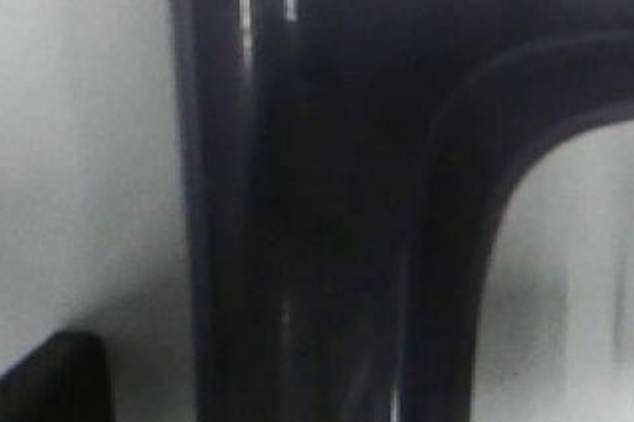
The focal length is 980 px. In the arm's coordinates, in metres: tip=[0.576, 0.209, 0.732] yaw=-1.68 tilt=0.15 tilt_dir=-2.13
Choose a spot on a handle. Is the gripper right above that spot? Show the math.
Handle: at (314, 379)
Going straight down, the gripper lands at: (364, 371)
Error right in the picture ~ -0.006 m
Error up in the picture ~ -0.001 m
Picture right, in the arm's axes = (cos(yaw), sin(yaw)) = (cos(-1.68), sin(-1.68)) = (-0.109, -0.994)
Picture up, in the arm's axes = (-sin(yaw), cos(yaw)) = (0.994, -0.109)
Move = error right * picture right + error up * picture up = -0.006 * (-0.109, -0.994) + (-0.001) * (0.994, -0.109) = (0.000, 0.006) m
New position = tip + move = (0.576, 0.209) + (0.000, 0.006) = (0.576, 0.215) m
Distance to move = sqrt(0.000**2 + 0.006**2) = 0.006 m
Lined up (within 0.02 m)? 0.006 < 0.02, so yes
